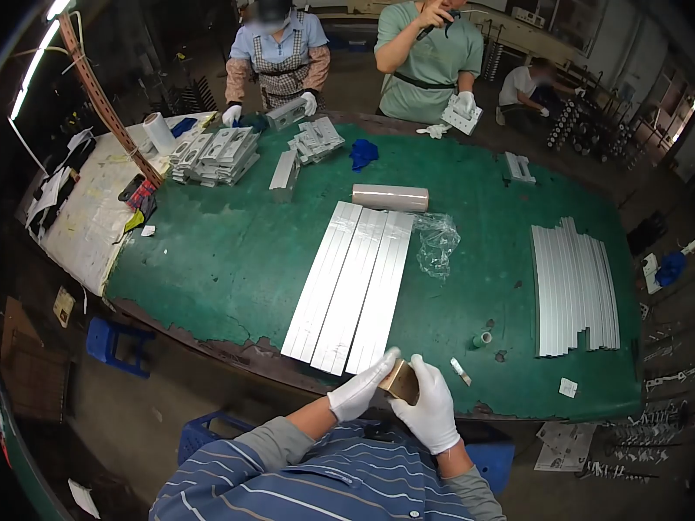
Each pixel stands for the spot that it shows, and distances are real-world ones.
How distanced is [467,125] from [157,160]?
1396 mm

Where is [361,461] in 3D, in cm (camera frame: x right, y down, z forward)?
(1.5, 27.9, 29.3)

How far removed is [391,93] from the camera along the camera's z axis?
953 millimetres

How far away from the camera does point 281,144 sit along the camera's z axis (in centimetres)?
99.9

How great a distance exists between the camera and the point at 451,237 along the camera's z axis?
2.654 feet

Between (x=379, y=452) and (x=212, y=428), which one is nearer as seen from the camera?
(x=379, y=452)

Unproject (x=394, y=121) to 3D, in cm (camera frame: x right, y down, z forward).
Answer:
(20.0, -61.0, 104.4)

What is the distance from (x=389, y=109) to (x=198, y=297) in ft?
3.423

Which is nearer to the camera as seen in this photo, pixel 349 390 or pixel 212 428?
pixel 349 390

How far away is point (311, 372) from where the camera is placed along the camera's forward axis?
0.666 metres

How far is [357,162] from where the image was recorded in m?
0.962

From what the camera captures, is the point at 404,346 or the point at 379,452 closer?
the point at 379,452

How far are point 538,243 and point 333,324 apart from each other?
2.498ft

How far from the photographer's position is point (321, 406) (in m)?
0.369

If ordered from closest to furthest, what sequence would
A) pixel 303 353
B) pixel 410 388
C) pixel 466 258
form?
1. pixel 410 388
2. pixel 303 353
3. pixel 466 258

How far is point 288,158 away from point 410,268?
567mm

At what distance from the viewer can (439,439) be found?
0.318 metres

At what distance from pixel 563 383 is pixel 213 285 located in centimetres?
116.8

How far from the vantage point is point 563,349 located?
600mm

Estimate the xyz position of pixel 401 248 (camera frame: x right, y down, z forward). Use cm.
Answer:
(15.3, -3.5, 74.7)

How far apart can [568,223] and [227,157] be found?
1336 mm

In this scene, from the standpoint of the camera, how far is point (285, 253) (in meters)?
0.819

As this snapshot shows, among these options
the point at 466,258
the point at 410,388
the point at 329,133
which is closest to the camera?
the point at 410,388
